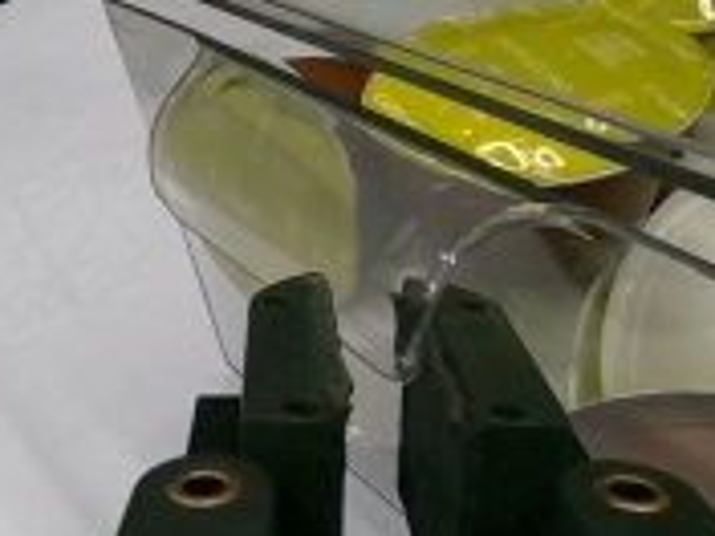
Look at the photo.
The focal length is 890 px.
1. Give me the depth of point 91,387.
The camera is 23.5 cm from point 91,387.
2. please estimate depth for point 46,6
The depth is 46.6 cm.
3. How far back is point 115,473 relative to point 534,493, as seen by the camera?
Something like 13.3 cm.
